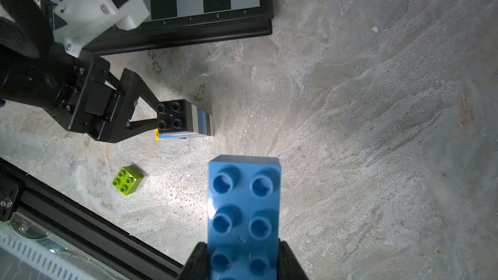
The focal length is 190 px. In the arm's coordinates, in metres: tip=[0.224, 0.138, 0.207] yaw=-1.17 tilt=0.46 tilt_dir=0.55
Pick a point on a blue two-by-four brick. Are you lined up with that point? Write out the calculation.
Blue two-by-four brick: at (243, 178)
Going straight down, the gripper lands at: (240, 251)
Error right in the image ~ 0.003 m
Error up in the image ~ 0.038 m
Image right, in the arm's axes = (cos(yaw), sin(yaw)) = (cos(-1.17), sin(-1.17)) = (0.390, -0.921)
Image up, in the arm's axes = (-sin(yaw), cos(yaw)) = (0.921, 0.390)
Move = error right * image right + error up * image up = 0.003 * (0.390, -0.921) + 0.038 * (0.921, 0.390) = (0.036, 0.012) m
New position = tip + move = (0.224, 0.138) + (0.036, 0.012) = (0.260, 0.150) m
Distance to move = sqrt(0.036**2 + 0.012**2) = 0.038 m
Lined up (within 0.02 m)? 0.038 >= 0.02, so no
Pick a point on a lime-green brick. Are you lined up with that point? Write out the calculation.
Lime-green brick: at (128, 178)
Going straight down, the gripper lands at: (240, 251)
Error right in the image ~ -0.195 m
Error up in the image ~ -0.004 m
Image right, in the arm's axes = (cos(yaw), sin(yaw)) = (cos(-1.17), sin(-1.17)) = (0.390, -0.921)
Image up, in the arm's axes = (-sin(yaw), cos(yaw)) = (0.921, 0.390)
Move = error right * image right + error up * image up = -0.195 * (0.390, -0.921) + (-0.004) * (0.921, 0.390) = (-0.080, 0.178) m
New position = tip + move = (0.224, 0.138) + (-0.080, 0.178) = (0.144, 0.316) m
Distance to move = sqrt((-0.080)**2 + 0.178**2) = 0.195 m
Lined up (within 0.02 m)? 0.195 >= 0.02, so no
